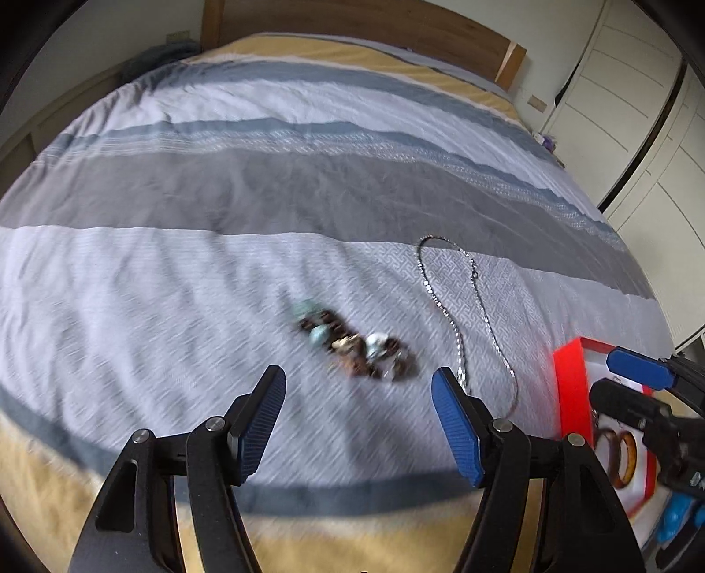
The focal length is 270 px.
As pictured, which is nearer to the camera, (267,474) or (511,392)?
(267,474)

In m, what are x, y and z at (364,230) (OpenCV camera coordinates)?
(0.005, -0.060, 0.232)

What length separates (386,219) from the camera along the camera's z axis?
0.247 m

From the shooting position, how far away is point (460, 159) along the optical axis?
0.388 metres

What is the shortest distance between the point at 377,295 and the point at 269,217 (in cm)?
11.7

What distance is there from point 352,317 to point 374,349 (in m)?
0.029

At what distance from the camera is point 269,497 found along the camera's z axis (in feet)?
0.372

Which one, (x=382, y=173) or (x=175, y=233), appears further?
(x=382, y=173)

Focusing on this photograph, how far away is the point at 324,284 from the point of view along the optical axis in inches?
7.53

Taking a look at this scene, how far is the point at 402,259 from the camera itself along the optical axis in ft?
0.731

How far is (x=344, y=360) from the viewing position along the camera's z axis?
0.164m

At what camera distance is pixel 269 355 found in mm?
155

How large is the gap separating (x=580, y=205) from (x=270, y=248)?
31.69 inches

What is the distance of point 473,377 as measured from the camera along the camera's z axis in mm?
178

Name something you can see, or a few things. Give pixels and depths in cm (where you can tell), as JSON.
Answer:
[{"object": "amber bangle", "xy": [623, 459]}, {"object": "silver chain necklace", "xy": [445, 310]}, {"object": "tray", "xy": [568, 388], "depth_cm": 18.1}]

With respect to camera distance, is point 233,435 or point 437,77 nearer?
point 233,435

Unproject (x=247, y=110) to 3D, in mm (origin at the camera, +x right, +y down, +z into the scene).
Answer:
(-187, -320, 349)

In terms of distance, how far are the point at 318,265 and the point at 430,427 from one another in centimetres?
13.7
